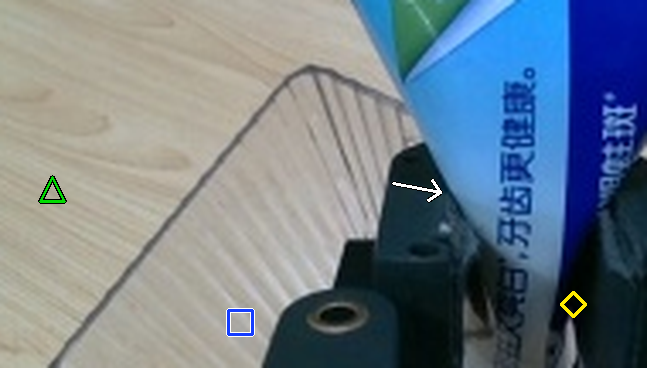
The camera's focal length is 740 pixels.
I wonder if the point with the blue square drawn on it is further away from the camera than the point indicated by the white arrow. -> yes
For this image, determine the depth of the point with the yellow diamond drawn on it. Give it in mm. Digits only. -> 87
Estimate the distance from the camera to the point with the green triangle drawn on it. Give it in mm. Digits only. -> 337
